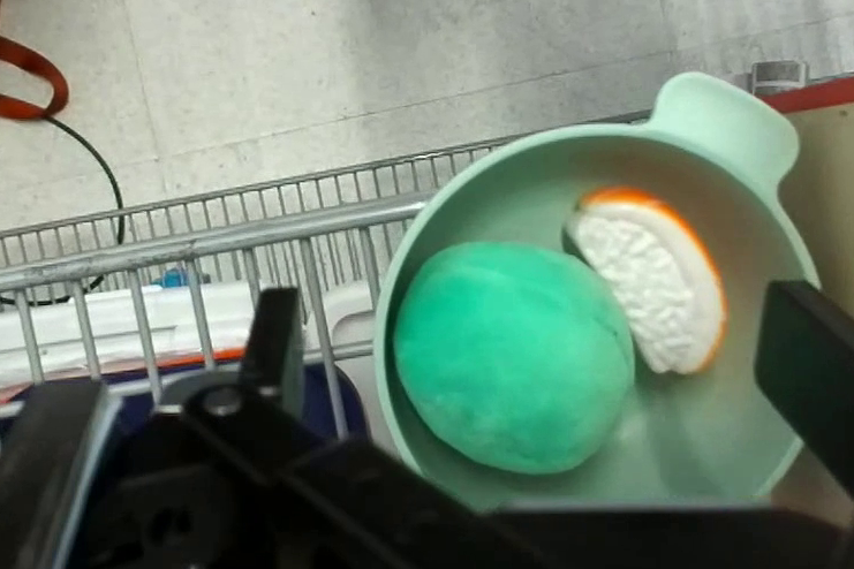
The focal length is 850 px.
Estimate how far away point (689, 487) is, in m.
0.237
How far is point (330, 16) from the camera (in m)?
0.963
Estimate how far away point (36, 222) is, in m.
1.001
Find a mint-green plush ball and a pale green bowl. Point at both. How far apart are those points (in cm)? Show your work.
Mint-green plush ball: pixel (514, 347), depth ≈ 21.0 cm
Pale green bowl: pixel (703, 445), depth ≈ 24.3 cm
Gap in the image plane ≈ 6.8 cm
Depth gap = 24.3 − 21.0 = 3.3 cm
Distance = √(gap in the image plane² + depth gap²) = √(6.8² + 3.3²) = 7.6 cm
